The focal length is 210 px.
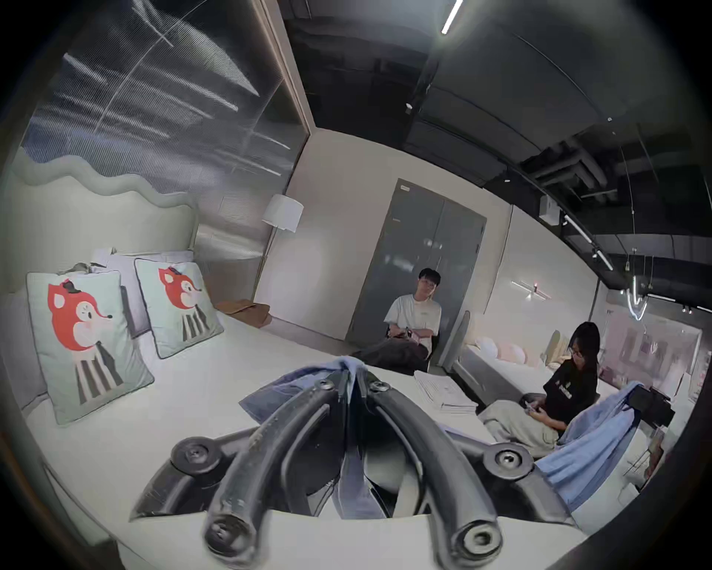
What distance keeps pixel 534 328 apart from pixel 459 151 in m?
3.154

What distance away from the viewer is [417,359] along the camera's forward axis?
1.495 m

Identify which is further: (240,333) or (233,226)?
(233,226)

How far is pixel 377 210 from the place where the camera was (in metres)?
2.616

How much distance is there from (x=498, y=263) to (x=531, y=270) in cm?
75.8

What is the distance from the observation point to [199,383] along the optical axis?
1.800ft

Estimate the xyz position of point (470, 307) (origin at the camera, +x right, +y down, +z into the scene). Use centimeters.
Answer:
(167.0, 33.7, 278.2)

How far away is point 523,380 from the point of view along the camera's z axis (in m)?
1.613

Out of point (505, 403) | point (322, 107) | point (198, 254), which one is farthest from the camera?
point (322, 107)

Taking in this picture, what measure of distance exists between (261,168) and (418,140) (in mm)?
1895

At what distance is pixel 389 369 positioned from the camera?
1.403m

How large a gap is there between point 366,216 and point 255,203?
53.89 inches

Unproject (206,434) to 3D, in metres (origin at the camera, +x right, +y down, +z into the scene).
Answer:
(-0.409, 0.410, 0.380)

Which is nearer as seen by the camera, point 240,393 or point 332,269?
point 240,393

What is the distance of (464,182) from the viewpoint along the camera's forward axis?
8.452ft

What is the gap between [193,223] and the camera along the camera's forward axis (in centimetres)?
106.9

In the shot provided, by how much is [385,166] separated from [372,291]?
5.620ft

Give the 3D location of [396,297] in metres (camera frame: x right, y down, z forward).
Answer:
(0.532, 0.163, 2.751)

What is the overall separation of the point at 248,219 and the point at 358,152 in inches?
67.87

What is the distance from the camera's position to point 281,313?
2.706 metres

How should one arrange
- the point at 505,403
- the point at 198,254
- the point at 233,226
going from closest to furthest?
the point at 505,403 < the point at 198,254 < the point at 233,226

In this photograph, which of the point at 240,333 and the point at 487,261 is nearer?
the point at 240,333

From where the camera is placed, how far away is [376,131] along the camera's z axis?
248.6 centimetres
